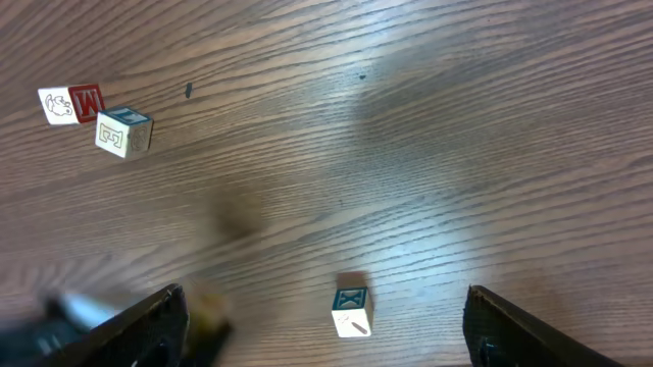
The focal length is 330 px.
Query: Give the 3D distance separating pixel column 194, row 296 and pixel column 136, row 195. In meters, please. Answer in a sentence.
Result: A straight line from pixel column 194, row 296 to pixel column 136, row 195 would be 0.124 m long.
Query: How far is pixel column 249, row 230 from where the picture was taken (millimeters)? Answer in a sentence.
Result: In camera coordinates, pixel column 249, row 230 has a depth of 312 mm.
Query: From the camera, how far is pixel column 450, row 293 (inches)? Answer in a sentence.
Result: The depth of pixel column 450, row 293 is 11.4 in.
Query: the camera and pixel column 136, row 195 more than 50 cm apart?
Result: No.
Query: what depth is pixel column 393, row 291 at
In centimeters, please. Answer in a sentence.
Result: In camera coordinates, pixel column 393, row 291 has a depth of 30.2 cm.
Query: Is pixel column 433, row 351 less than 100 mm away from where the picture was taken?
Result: No.
